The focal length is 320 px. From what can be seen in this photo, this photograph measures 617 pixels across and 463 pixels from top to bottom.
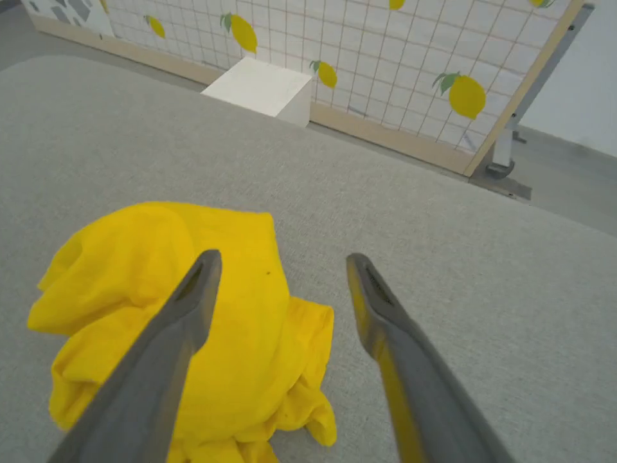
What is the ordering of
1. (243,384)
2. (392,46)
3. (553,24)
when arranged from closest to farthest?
(243,384), (553,24), (392,46)

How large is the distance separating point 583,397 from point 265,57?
0.918 meters

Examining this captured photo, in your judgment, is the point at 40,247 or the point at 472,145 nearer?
the point at 40,247

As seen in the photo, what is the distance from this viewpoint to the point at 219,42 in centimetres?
88.4

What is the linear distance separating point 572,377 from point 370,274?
0.798ft

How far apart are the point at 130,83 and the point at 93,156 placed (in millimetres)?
166

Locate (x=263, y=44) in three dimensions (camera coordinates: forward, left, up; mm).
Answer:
(832, 119, 505)

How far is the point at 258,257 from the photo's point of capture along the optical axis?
192mm

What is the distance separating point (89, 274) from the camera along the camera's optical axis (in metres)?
0.152

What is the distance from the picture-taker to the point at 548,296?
0.931ft

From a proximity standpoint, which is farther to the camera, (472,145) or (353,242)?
(472,145)

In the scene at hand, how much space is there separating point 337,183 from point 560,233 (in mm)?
226

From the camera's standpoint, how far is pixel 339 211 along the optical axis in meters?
0.311

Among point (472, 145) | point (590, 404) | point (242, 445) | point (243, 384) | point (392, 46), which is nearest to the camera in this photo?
point (243, 384)

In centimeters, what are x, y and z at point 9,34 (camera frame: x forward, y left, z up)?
(117.9, 130.2, 86.7)

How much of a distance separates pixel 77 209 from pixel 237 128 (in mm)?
198

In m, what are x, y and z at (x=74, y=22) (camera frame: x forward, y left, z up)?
(1.059, 0.874, 0.791)

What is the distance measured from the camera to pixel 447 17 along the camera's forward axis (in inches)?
24.80

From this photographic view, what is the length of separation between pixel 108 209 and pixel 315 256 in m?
0.203

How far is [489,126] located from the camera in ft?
2.475

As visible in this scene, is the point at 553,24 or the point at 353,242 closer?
the point at 353,242

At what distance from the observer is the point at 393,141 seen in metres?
0.893

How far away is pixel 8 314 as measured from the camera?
0.225m
